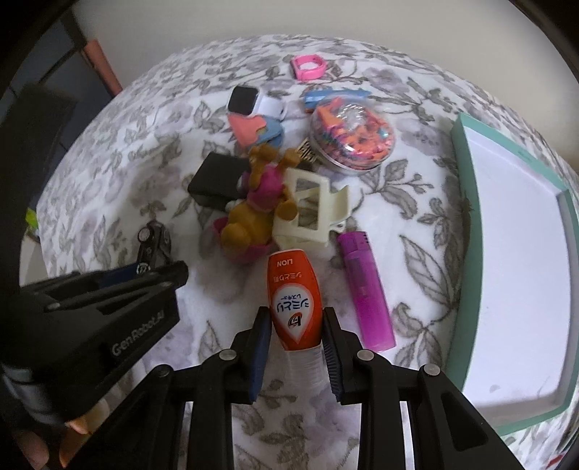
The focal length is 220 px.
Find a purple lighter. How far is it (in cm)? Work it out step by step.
Location: (364, 289)
Edge pixels: (350, 295), (382, 287)
Size in pixels = √((382 - 350)² + (295 - 287)²) = 33 px
Real size ≈ 2.1 cm
Distance from the camera = focal length × real size / size in pixels = 220 × 2.1 / 33 = 14.0 cm
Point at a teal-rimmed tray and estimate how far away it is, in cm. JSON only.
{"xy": [470, 224], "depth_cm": 12.9}
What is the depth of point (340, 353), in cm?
7.8
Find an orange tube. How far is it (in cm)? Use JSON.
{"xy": [295, 304], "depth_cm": 10.7}
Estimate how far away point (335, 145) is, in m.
0.141
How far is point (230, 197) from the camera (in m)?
0.148
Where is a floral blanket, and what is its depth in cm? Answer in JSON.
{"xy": [119, 170], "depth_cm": 22.0}
